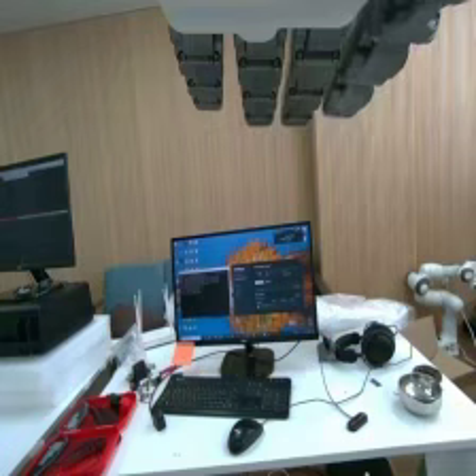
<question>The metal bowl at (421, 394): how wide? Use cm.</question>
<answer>Approximately 10.4 cm</answer>
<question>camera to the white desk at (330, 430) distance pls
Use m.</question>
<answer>Approximately 0.792 m</answer>
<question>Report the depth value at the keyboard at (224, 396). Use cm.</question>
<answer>Approximately 95.4 cm</answer>
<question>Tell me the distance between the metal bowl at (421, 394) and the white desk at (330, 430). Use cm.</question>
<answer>Approximately 26.7 cm</answer>
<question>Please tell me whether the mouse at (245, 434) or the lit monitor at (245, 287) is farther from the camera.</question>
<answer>The lit monitor</answer>
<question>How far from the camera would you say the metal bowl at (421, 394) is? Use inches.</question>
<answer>Approximately 31.6 in</answer>
